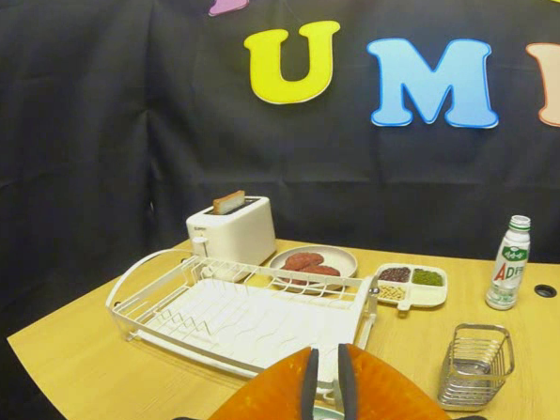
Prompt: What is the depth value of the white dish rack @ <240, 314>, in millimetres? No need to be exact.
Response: About 525 mm

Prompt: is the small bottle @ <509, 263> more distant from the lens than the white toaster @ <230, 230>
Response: No

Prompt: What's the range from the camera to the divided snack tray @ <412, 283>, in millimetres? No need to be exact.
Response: About 558 mm

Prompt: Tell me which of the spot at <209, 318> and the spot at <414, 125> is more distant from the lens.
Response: The spot at <414, 125>

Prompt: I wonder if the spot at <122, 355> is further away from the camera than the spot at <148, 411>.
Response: Yes

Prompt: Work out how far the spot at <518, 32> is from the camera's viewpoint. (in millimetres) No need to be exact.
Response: About 506 mm

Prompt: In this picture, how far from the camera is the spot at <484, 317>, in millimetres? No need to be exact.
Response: About 423 mm

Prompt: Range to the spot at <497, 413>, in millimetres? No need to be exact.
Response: About 214 mm

